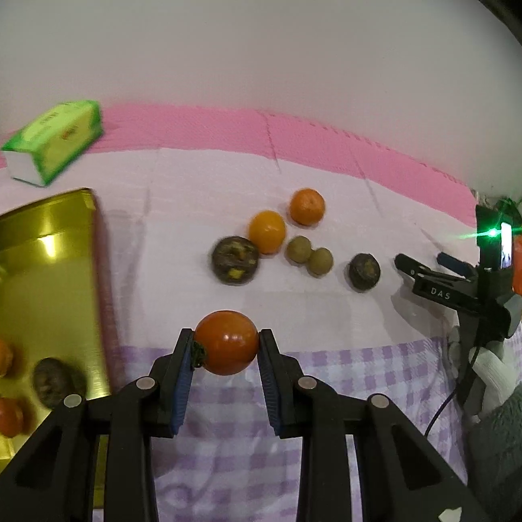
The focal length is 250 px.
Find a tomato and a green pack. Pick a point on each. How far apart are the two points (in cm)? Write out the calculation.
Tomato: at (225, 348), depth ≈ 10.4 cm
Green pack: at (56, 139), depth ≈ 21.9 cm
Gap across the image ≈ 28.9 cm
Depth gap = 21.9 - 10.4 = 11.5 cm
Distance = √(gap across the image² + depth gap²) = √(28.9² + 11.5²) = 31.1 cm
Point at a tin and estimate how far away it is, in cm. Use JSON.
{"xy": [28, 256], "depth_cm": 19.0}
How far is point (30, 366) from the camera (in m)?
0.145
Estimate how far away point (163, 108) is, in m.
0.350
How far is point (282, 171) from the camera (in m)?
0.289
